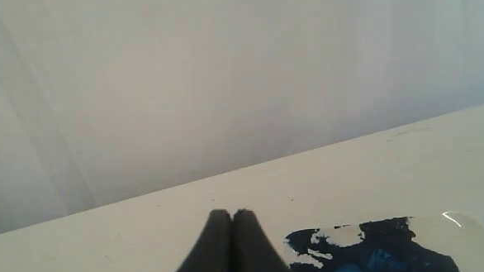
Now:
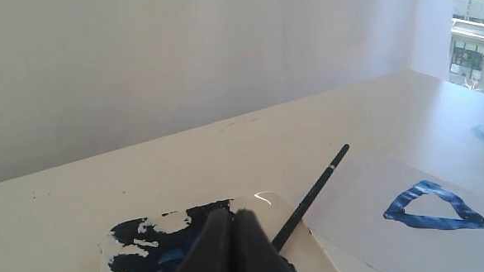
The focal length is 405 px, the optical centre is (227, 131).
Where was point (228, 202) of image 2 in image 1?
[406, 219]
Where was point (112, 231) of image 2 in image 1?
[287, 239]
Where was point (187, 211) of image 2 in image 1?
[361, 225]
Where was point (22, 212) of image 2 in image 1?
[204, 212]
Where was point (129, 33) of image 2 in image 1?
[295, 45]
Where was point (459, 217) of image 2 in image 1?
out of view
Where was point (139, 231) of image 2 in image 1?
[313, 241]
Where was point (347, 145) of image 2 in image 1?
out of view
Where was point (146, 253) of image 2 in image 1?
[321, 264]
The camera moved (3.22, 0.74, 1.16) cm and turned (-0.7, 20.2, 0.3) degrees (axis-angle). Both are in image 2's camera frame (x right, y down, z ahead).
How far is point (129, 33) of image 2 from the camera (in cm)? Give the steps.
Match in image 1: (295, 45)
Lens distortion: small
Corrected for the turn = (295, 45) rotated by (0.7, -20.2, -0.3) degrees = (150, 39)
Parallax in x = 150 − 129 = 21 px
Pixels from centre = 150 − 227 = -77 px
Depth = (focal length × move right − pixels from centre × move ahead) / parallax = (405 × 3.22 − (-77) × 1.16) / 21 = (1304.1 − (-89.32)) / 21 = 1393.42 / 21 = 66.4 cm
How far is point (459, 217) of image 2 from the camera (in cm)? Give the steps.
Match in image 1: out of view, so can't triangulate
Depth by eye ≈ 49.1 cm
